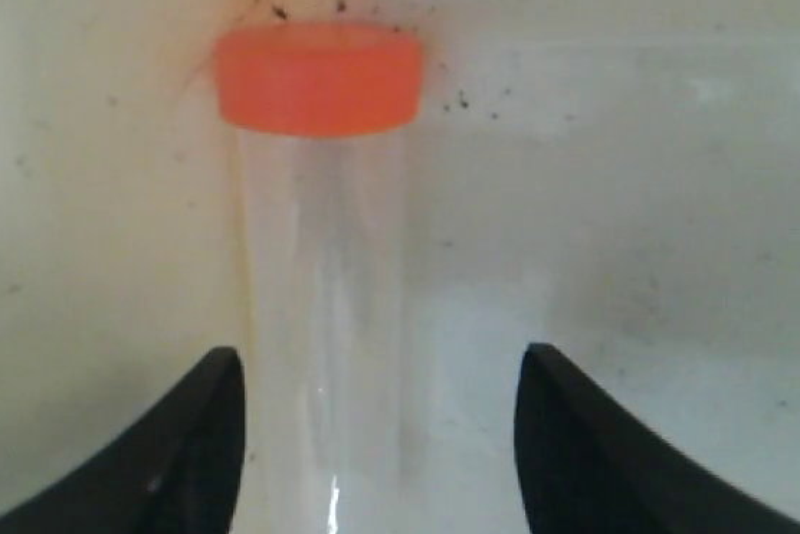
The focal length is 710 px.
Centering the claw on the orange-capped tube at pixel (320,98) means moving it 0.008 meters left and 0.052 meters up.
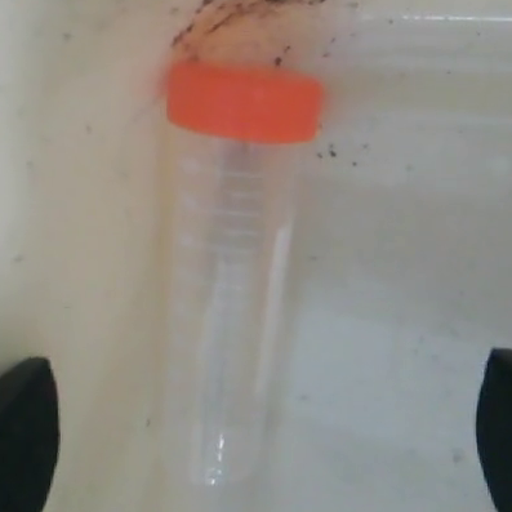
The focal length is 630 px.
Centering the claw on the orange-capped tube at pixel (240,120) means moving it 0.005 meters left and 0.048 meters up.
